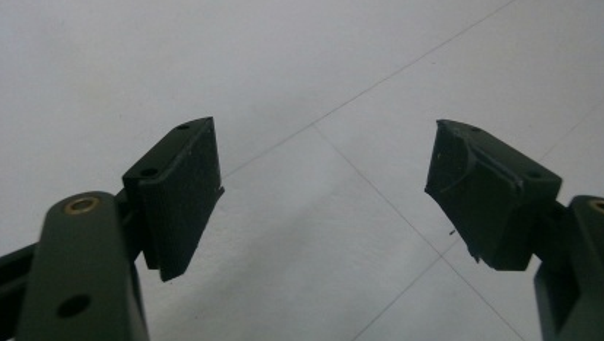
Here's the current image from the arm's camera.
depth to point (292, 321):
5 inches
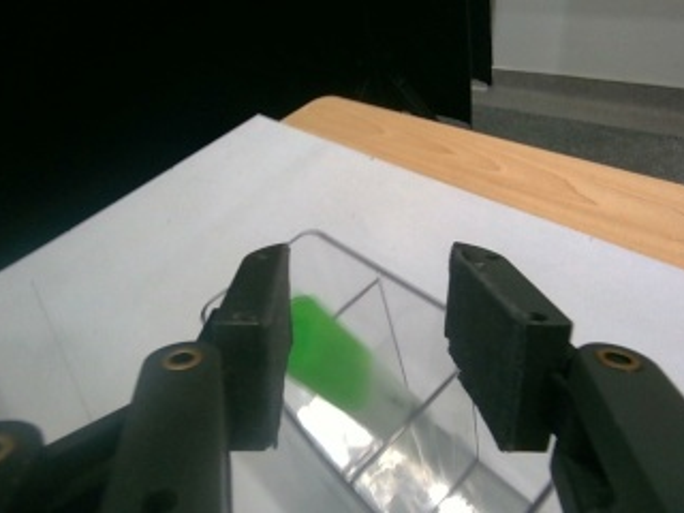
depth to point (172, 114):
29 inches
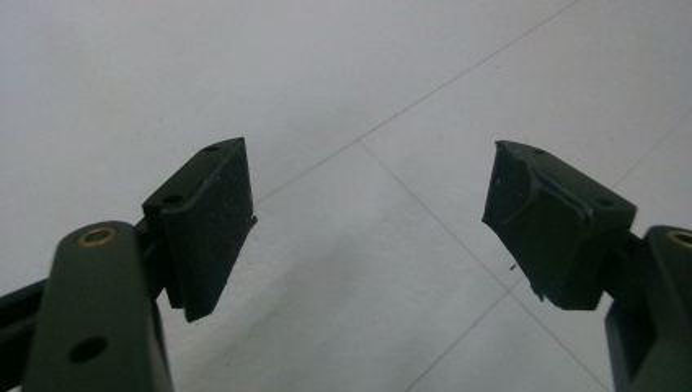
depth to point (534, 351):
5 inches
